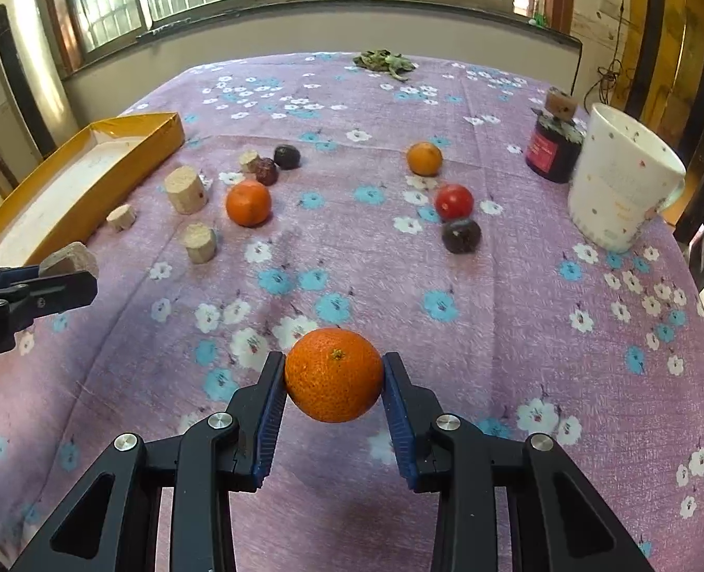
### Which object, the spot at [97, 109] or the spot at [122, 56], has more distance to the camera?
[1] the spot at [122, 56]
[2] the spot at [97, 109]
[2]

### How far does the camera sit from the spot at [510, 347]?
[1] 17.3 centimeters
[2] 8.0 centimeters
[1]

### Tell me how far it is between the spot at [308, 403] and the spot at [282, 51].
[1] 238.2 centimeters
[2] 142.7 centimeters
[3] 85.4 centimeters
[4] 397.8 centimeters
[2]

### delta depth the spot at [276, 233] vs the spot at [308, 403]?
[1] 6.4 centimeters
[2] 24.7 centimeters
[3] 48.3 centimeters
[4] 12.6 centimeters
[4]

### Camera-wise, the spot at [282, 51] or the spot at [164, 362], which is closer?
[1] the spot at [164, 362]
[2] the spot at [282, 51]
[1]

